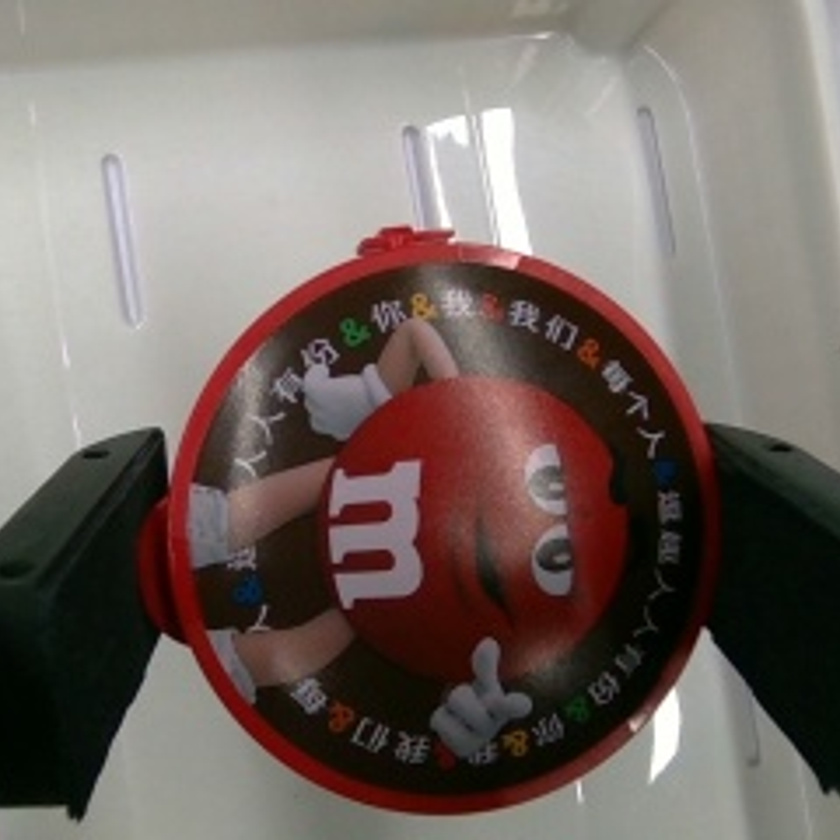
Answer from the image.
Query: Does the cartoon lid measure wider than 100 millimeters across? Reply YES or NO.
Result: NO.
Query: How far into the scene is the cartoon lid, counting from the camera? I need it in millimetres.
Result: 81 millimeters.
